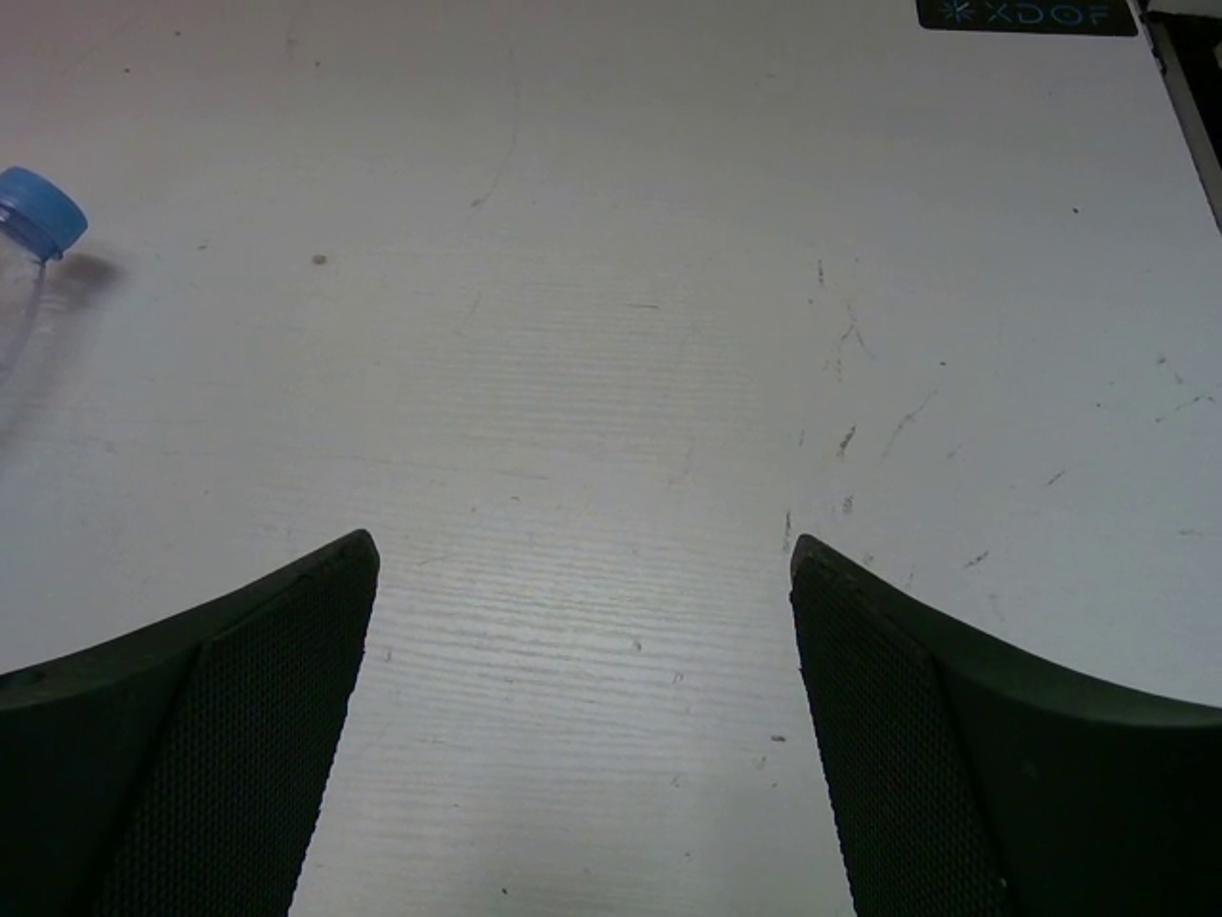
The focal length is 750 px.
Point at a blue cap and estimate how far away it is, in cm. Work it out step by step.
Location: (41, 214)
Opposite edges: (14, 236), (56, 185)
Apparent size = √((56 − 14)² + (236 − 185)²) = 66 px
Real size ≈ 2.6 cm
Distance = focal length × real size / apparent size = 750 × 2.6 / 66 = 29.5 cm
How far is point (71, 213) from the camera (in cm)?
29.7
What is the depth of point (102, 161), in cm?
35.7
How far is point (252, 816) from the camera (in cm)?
10.0
